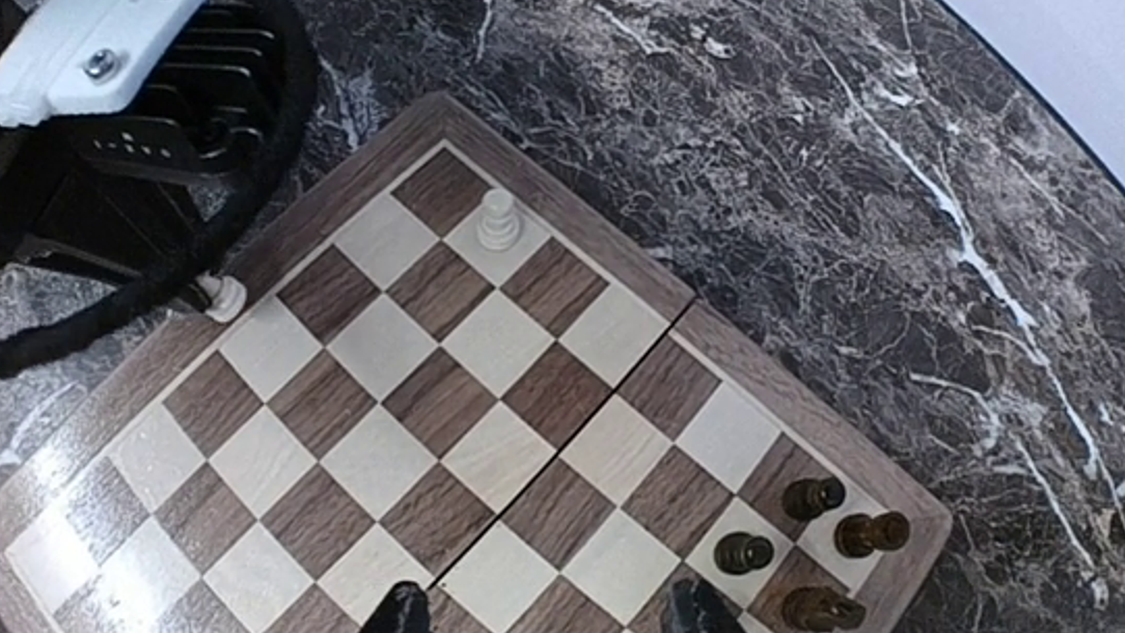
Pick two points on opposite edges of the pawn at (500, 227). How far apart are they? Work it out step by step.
True size ~ 2.5 cm
Edges: (500, 189), (500, 250)
Size in pixels = 250 - 189 = 61 px
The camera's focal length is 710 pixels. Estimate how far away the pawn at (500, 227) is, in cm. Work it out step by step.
Distance from the camera = focal length * true size / size in pixels = 710 * 2.5 / 61 = 29.1 cm
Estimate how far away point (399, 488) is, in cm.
23.3
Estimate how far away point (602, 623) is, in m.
0.218
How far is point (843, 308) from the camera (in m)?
0.302
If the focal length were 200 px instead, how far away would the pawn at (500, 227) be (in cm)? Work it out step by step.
Distance from the camera = focal length * true size / size in pixels = 200 * 2.5 / 61 = 8.2 cm
